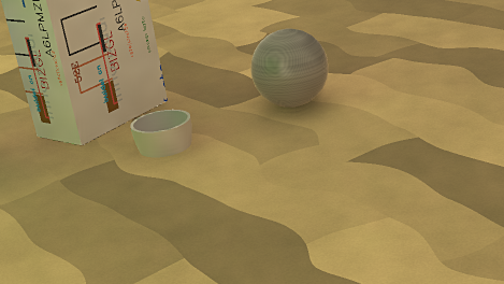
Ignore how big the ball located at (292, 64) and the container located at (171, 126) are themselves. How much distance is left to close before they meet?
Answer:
4 cm
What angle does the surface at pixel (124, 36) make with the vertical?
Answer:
0 degrees
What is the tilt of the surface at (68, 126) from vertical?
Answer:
0 degrees
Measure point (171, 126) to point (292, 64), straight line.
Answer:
7 cm
